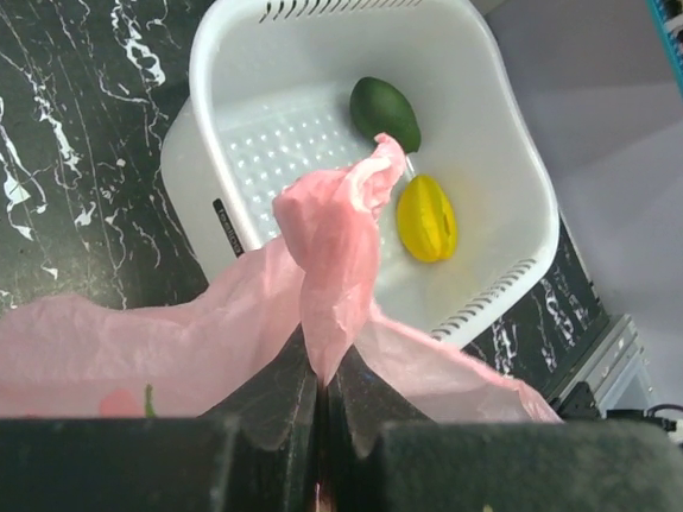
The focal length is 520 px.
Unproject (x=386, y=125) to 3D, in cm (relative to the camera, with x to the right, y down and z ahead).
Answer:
(4.7, -13.7, 54.7)

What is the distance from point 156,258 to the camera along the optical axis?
1.350 feet

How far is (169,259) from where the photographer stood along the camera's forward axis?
41.8cm

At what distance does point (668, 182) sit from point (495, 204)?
0.365m

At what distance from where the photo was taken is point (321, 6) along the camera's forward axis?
0.386m

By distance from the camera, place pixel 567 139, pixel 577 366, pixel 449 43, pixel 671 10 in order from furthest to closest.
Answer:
pixel 567 139, pixel 577 366, pixel 449 43, pixel 671 10

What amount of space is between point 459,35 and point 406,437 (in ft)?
1.758

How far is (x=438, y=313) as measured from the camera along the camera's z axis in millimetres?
562

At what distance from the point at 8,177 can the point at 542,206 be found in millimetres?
462

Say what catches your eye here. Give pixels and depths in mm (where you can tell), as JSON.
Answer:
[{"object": "bag", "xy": [334, 235]}, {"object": "white basket", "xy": [500, 112], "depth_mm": 524}, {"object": "yellow fruit", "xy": [427, 217], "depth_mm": 555}, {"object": "dark green avocado", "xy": [385, 111], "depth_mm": 540}]

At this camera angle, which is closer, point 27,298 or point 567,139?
point 27,298

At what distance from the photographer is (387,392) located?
0.298 ft

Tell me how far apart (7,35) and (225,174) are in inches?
8.91

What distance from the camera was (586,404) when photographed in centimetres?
74.2

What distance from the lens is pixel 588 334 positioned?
0.794 meters

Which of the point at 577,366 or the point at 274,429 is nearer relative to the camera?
the point at 274,429

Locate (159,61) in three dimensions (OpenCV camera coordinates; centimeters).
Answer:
(-15.9, -17.0, 44.9)

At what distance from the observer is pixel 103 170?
400 mm
